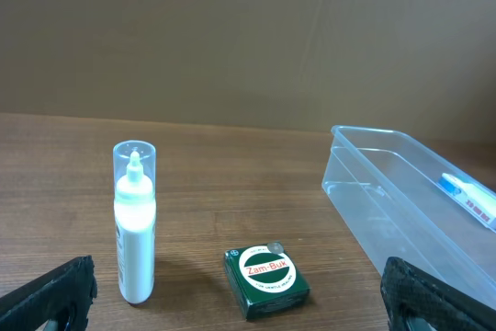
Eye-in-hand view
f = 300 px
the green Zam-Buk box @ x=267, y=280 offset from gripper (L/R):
right by 0.025 meters
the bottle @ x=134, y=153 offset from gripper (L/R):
left by 0.073 meters
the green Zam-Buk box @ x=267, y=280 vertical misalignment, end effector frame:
down by 0.143 meters
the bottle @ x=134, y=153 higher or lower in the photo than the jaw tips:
higher
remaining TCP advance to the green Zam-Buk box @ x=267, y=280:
0.129 meters
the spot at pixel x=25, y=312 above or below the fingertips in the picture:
below
